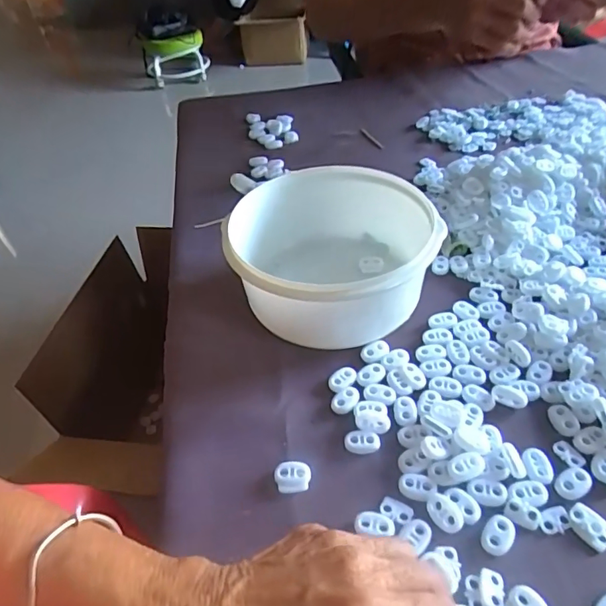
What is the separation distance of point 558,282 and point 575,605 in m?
0.23

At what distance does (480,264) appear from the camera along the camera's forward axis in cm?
42.5

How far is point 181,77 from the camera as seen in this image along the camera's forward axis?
6.920 feet

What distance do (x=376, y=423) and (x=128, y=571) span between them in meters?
0.17

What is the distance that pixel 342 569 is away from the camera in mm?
206

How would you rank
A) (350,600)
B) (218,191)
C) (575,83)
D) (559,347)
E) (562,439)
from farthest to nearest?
1. (575,83)
2. (218,191)
3. (559,347)
4. (562,439)
5. (350,600)

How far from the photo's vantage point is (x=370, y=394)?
1.137 ft

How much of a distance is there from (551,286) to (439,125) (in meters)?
0.29

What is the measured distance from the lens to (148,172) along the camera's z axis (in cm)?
231.7

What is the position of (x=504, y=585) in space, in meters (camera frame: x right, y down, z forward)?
(0.105, 0.147, 0.259)

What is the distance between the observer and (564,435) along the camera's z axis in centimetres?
31.4

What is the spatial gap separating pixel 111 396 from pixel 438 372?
71.5cm

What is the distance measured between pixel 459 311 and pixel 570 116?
1.177 ft

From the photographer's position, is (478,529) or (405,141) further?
(405,141)

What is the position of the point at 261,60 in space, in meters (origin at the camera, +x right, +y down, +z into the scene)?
(-0.168, -0.984, 2.019)

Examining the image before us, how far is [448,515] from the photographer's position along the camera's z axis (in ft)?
0.93

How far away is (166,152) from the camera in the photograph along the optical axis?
2247mm

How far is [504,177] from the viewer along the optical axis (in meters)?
0.46

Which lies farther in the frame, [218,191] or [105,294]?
[105,294]

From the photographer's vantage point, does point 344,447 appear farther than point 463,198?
No

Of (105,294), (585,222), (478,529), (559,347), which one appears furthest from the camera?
(105,294)

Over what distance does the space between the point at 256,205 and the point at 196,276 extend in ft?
0.30

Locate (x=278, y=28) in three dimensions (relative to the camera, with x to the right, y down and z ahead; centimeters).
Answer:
(-9.0, -101.6, 183.8)
